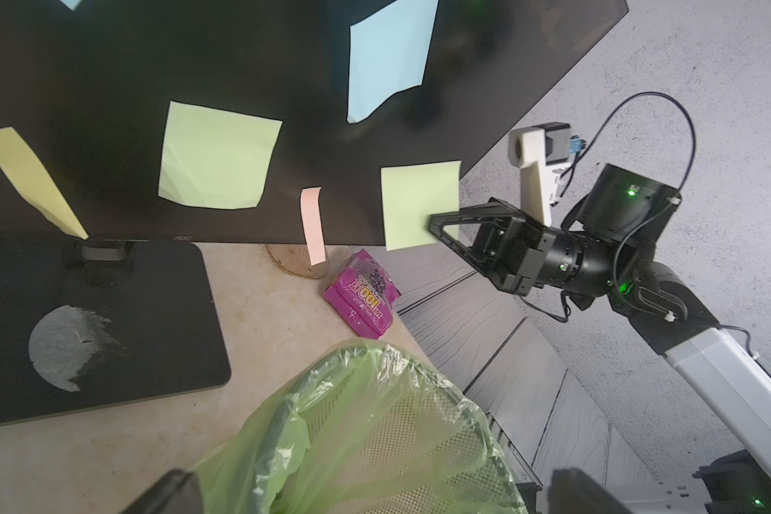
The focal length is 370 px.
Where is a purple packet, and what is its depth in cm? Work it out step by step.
Location: (363, 293)
Edge pixels: (340, 268), (390, 325)
Size in the image = sqrt((390 - 340)^2 + (325 - 268)^2) = 76 px
Real size ≈ 13.9 cm
Distance from the camera = focal length * real size / size in the image = 370 * 13.9 / 76 = 67.7 cm
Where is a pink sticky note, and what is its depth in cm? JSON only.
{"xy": [311, 194], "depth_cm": 36.2}
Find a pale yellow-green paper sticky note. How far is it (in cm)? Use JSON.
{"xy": [1, 143], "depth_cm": 20.2}
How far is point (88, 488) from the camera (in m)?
0.330
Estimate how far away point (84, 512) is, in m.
0.320
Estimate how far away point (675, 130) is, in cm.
58.6
